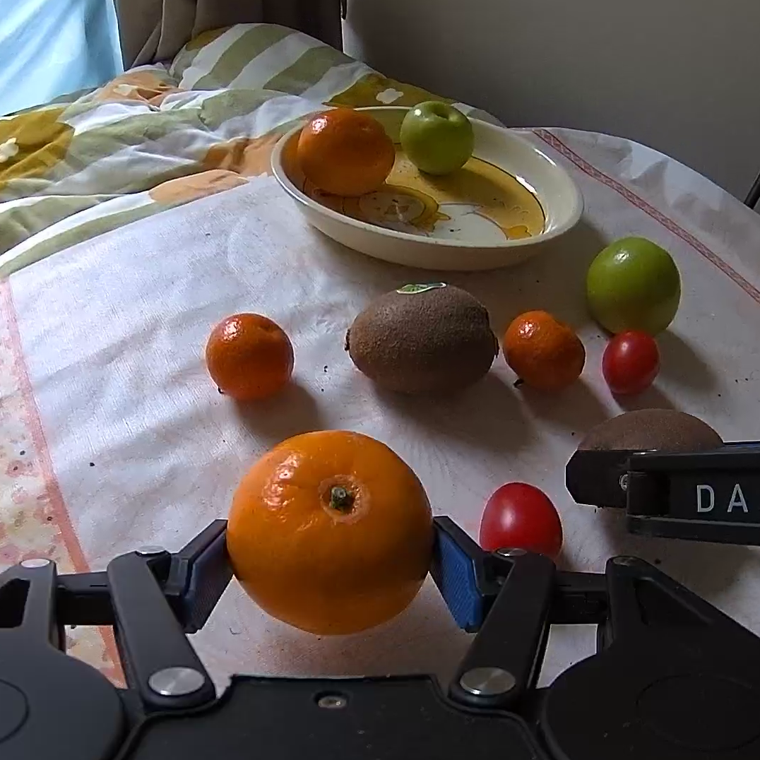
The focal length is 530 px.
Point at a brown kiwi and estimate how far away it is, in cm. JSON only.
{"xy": [417, 339], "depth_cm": 20.8}
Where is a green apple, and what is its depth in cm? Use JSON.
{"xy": [436, 135], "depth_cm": 31.7}
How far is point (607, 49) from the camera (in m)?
0.697
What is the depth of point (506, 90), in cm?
94.8
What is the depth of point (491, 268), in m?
0.275
